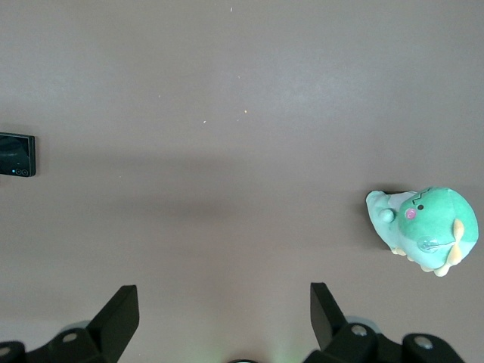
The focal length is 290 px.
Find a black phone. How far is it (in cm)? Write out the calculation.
Position in the image: (17, 147)
Opposite edges: (17, 134), (17, 175)
Size in pixels = 175 - 134 = 41 px
Physical size ≈ 8.4 cm
Distance = focal length · physical size / size in pixels = 290 · 8.4 / 41 = 59.4 cm
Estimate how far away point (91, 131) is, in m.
0.577
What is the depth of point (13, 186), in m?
0.610
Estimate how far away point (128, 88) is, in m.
0.555
